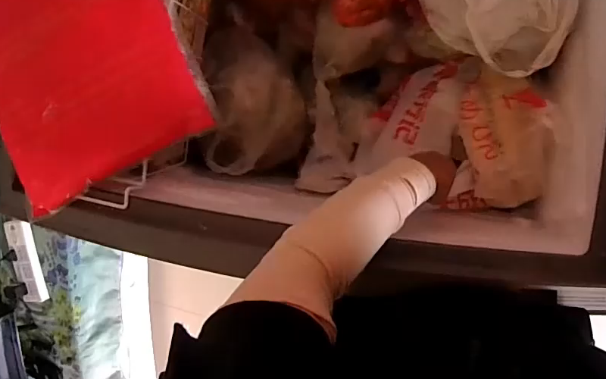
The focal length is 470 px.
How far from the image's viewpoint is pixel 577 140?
480 millimetres

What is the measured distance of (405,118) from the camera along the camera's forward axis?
70.8cm

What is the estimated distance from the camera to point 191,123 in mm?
521

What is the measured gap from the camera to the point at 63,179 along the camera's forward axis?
52.8 centimetres

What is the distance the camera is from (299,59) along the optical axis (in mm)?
864

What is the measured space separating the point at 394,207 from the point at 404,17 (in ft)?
1.315

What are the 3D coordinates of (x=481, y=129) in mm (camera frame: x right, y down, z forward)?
(238, -80, 588)

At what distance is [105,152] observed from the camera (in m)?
0.527

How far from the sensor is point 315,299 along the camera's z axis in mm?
317

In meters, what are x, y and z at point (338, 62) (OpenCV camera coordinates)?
(0.055, -0.209, 0.749)

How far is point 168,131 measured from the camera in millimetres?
525

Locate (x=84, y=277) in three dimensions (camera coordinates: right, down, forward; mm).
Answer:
(-544, 216, 1037)

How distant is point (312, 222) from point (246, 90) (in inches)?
15.14

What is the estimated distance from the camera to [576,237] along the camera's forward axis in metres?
0.467

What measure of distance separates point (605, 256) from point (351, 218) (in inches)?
10.88
